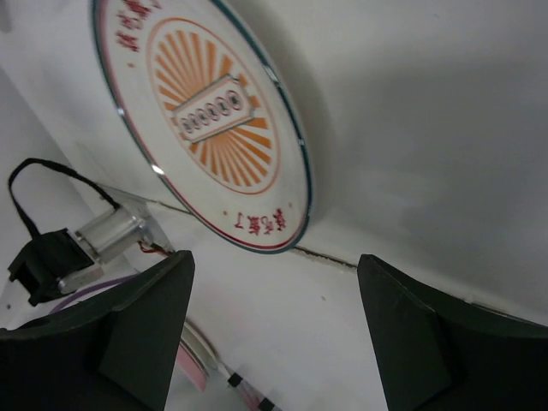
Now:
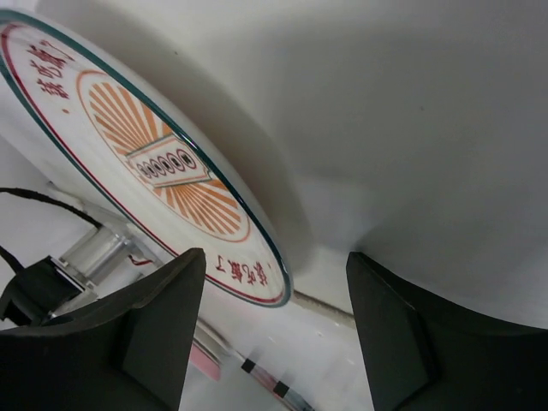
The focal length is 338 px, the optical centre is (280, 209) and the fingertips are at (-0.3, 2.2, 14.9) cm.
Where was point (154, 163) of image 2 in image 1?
[200, 112]
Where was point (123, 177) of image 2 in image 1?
[164, 137]
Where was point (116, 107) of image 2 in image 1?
[180, 55]
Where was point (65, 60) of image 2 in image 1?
[152, 9]
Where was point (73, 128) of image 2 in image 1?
[132, 84]
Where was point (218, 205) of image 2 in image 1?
[253, 149]
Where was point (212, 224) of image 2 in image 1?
[240, 176]
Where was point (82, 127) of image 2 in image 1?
[140, 83]
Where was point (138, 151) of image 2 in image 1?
[187, 102]
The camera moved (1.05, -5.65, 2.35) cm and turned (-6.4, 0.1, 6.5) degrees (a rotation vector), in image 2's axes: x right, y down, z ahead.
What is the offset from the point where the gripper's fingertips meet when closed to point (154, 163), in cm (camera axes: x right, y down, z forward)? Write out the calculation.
Match in image 1: (200, 112)
Lens distortion: small
Corrected for the turn = (200, 112) rotated by (6.4, -0.1, -6.5) degrees = (183, 80)
Shift in y = 80 - 163 = -83 px
Pixels from centre = 80 - 209 = -129 px
Depth = (focal length · move down - pixels from centre · move ahead) / shift = (338 · (-5.65) - (-129) · 2.35) / (-83) = (-1909.7 - (-303.15)) / (-83) = -1606.55 / (-83) = 19.4 cm
Right of the camera = (x - centre x) · depth / focal length = (154 - 280) · 19.4 / 338 = -7.2 cm
Down from the camera = (y - centre y) · depth / focal length = (163 - 209) · 19.4 / 338 = -2.6 cm
From the fingertips = (right, down, depth) - fingertips = (-7.2, -2.6, 19.4) - (-0.3, 2.2, 14.9) = (-6.9, -4.8, 4.5) cm
Between the fingers? no
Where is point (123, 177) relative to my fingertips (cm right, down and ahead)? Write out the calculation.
Match in image 1: (164, 137)
Lens distortion: small
Corrected for the turn = (164, 137) rotated by (6.4, -0.1, -6.5) degrees = (150, 111)
Shift in y = 111 - 177 = -66 px
Pixels from centre = 111 - 209 = -98 px
Depth = (focal length · move down - pixels from centre · move ahead) / shift = (338 · (-5.65) - (-98) · 2.35) / (-66) = (-1909.7 - (-230.3)) / (-66) = -1679.4 / (-66) = 25.4 cm
Right of the camera = (x - centre x) · depth / focal length = (123 - 280) · 25.4 / 338 = -11.8 cm
Down from the camera = (y - centre y) · depth / focal length = (177 - 209) · 25.4 / 338 = -2.4 cm
From the fingertips = (right, down, depth) - fingertips = (-11.8, -2.4, 25.4) - (-0.3, 2.2, 14.9) = (-11.5, -4.6, 10.5) cm
Between the fingers? no
